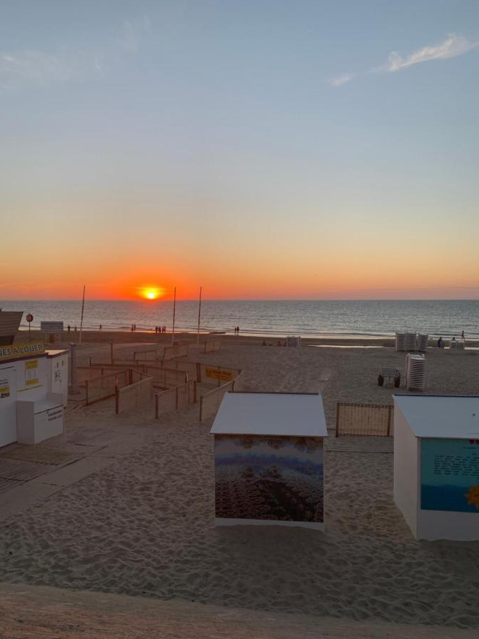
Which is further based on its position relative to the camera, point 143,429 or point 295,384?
point 295,384

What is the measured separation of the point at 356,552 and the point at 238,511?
2.04 metres

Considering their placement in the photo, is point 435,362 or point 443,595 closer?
point 443,595

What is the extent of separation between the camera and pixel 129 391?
17.6 metres

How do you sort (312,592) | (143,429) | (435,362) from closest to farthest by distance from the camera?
(312,592) < (143,429) < (435,362)

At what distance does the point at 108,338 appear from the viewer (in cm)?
5166

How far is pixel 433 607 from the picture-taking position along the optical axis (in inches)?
253

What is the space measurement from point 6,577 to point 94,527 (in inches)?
72.8

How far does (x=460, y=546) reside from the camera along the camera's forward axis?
782 cm

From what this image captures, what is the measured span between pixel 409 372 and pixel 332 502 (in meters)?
14.9

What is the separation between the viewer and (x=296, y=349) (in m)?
39.0

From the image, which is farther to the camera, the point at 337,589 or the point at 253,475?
the point at 253,475

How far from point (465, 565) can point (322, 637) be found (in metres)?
3.13

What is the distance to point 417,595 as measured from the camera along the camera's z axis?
669 centimetres

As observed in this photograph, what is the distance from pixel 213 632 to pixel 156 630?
2.05 feet

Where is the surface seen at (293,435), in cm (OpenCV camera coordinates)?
(91, 197, 828)

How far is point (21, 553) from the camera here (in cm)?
779

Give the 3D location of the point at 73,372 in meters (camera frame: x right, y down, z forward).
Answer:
(-6.80, 2.18, 20.17)

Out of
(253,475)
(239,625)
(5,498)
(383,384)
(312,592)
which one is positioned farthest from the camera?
(383,384)

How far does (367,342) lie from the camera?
181 feet

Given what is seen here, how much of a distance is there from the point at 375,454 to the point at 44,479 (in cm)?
831

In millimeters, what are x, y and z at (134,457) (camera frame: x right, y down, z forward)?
(-2712, 3576, 12710)

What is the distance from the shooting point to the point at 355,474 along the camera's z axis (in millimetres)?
11573
